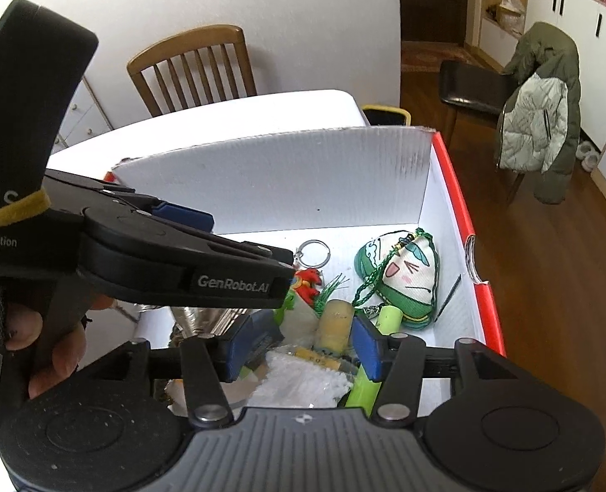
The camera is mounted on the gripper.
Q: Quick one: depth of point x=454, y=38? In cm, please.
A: 211.1 centimeters
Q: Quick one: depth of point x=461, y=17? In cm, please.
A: 192.8 centimeters
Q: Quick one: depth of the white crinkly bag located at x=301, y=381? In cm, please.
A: 17.5 centimeters
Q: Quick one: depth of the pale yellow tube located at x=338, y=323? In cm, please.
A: 20.4 centimeters
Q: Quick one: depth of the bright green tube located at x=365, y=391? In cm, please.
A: 17.0 centimeters
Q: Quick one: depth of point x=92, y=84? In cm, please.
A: 96.9 centimeters
